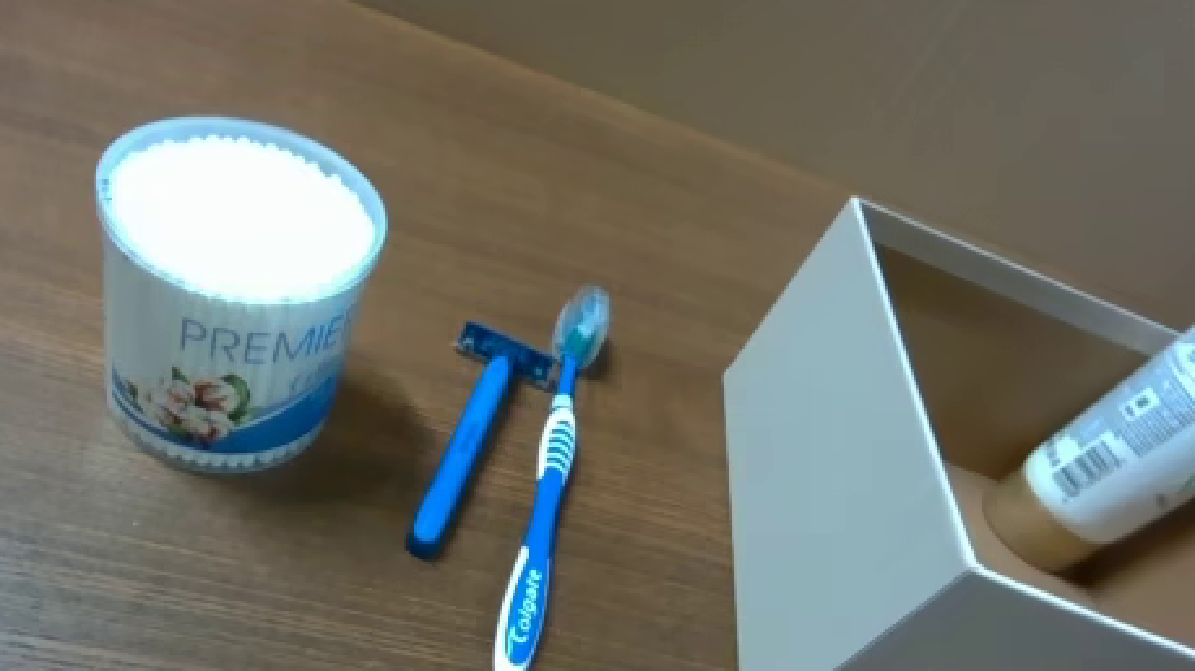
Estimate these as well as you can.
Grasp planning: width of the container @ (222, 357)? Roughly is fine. 69mm
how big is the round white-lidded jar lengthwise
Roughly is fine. 108mm
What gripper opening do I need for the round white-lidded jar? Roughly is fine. 69mm
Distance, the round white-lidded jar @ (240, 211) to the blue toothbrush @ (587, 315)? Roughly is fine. 166mm
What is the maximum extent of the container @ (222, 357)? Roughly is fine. 109mm
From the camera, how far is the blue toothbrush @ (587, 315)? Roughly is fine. 362mm
